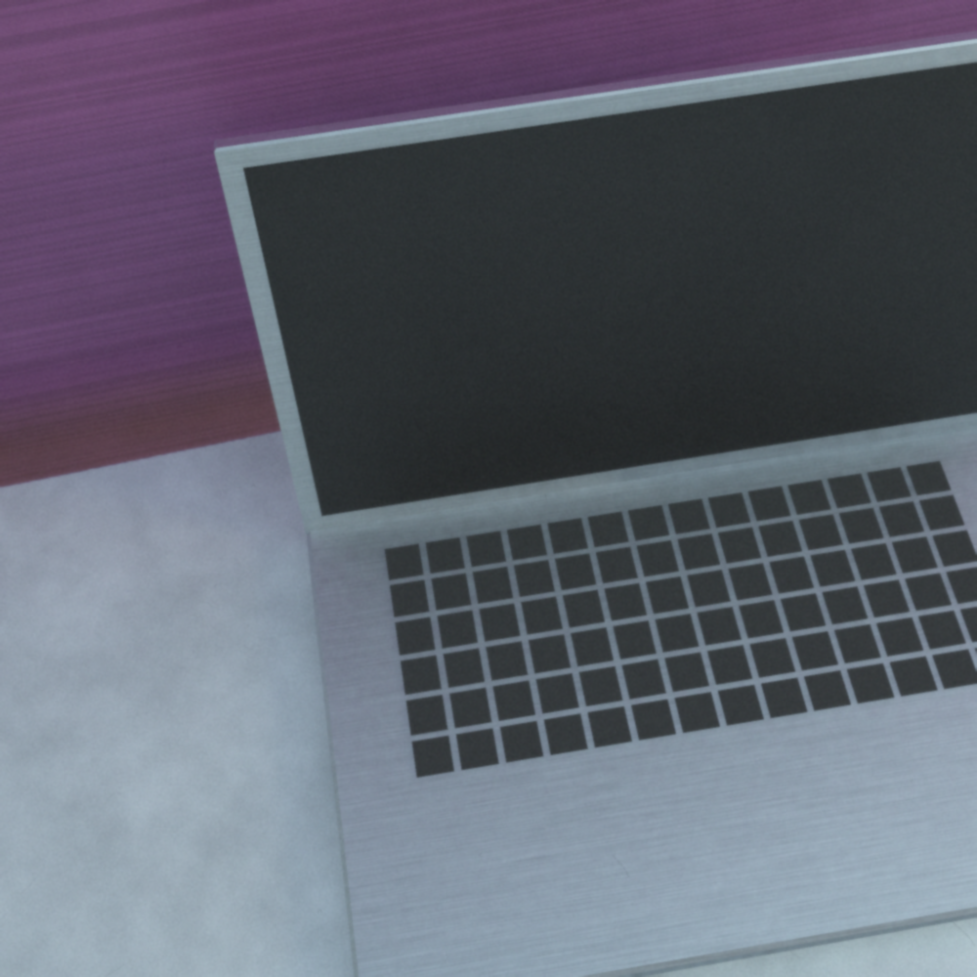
how far apart the laptop near column 637, row 506 and the spot at column 122, row 15
30.6 cm

If you measured straight from the spot at column 786, row 595 to the spot at column 444, row 65 with a ruler, what would you get?
27.3 cm

From the camera's point of view, is the spot at column 600, row 858 more than 30 cm away? (yes/no)
yes

Tell me how far into the scene the laptop near column 637, row 506 sits, measured from the camera.
66.5 cm

Need depth of the spot at column 37, row 362 from the camera.
68.4 cm

The spot at column 37, row 362 from the spot at column 600, row 858, distance?
35.0 cm

Compared with the spot at column 122, row 15, is the spot at column 786, row 595 closer to the camera? (yes/no)
no

Is the separation between the spot at column 444, row 65 and the camera under 30 cm? (yes/no)
no

